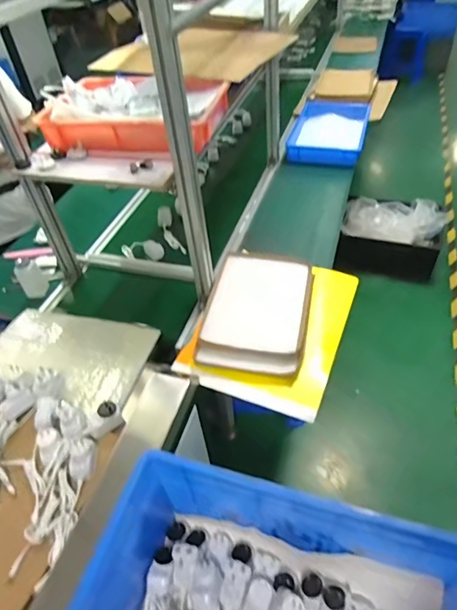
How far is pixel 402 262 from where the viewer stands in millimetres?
2106

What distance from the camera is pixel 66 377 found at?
0.940 meters

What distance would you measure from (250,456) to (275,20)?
1.547 meters

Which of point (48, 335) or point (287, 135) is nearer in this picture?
point (48, 335)

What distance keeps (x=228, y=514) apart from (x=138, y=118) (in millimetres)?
856

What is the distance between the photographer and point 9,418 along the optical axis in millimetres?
881

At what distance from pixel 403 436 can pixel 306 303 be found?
3.348 feet

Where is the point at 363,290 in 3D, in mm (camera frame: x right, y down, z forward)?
(657, -70, 2064)

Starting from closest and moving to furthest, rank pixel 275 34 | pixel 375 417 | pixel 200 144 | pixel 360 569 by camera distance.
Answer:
1. pixel 360 569
2. pixel 200 144
3. pixel 275 34
4. pixel 375 417

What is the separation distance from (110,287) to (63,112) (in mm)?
573

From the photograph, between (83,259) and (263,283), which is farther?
(83,259)

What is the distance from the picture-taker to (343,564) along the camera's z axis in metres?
0.784

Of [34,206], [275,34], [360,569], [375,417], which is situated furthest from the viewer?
[375,417]

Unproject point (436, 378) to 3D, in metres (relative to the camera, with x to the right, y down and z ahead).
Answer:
(0.943, 0.334, 1.916)

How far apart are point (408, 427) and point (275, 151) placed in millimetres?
1272

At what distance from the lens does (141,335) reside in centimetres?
107.4

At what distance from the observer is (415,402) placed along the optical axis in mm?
1849

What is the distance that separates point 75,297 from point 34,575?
2.777 ft

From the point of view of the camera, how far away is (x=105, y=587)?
0.672m

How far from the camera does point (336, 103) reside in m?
1.889

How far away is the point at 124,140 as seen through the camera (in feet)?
3.205

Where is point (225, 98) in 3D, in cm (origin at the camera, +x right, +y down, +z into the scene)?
(-0.6, -51.3, 104.9)

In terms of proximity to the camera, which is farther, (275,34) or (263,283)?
(275,34)
